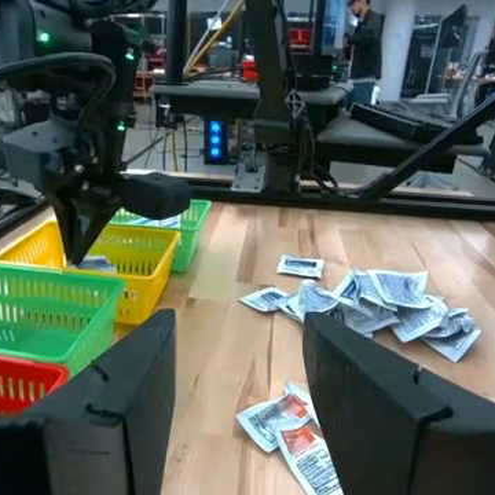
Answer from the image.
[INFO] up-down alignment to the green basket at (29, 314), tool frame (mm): 131 down
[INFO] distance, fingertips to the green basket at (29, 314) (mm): 329
